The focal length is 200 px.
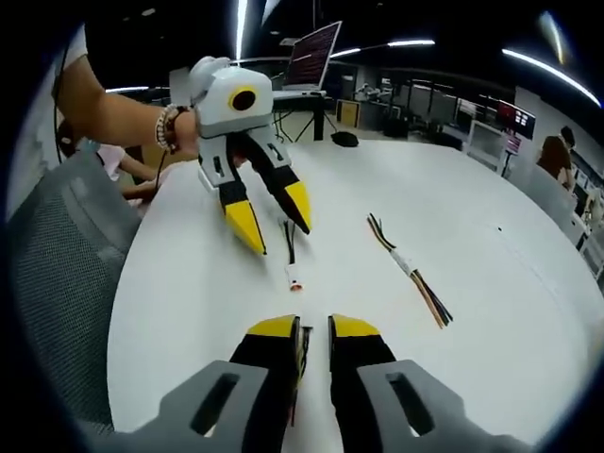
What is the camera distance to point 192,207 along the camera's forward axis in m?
0.272

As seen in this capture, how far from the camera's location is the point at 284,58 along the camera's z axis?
13.743 feet

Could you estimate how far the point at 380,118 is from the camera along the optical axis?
4173mm

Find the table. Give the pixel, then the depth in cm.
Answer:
(189, 311), 14.3 cm

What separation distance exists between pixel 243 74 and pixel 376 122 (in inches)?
199.77

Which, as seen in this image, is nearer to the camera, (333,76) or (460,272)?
(460,272)

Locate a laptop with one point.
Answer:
(311, 57)

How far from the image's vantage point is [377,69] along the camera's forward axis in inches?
150.15

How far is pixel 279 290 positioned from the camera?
6.71 inches

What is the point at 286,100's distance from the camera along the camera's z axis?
1.447 ft

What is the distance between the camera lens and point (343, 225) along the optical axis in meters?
0.244

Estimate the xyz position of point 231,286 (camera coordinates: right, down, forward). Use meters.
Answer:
(-0.072, 0.053, 0.170)

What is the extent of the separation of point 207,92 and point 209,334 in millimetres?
210

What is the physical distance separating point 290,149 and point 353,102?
15.176ft

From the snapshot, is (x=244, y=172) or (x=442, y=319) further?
(x=244, y=172)

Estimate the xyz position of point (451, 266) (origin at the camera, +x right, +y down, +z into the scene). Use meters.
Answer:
(0.168, 0.044, 0.188)

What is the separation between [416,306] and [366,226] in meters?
0.119

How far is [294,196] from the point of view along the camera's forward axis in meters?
0.182

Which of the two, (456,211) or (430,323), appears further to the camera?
(456,211)
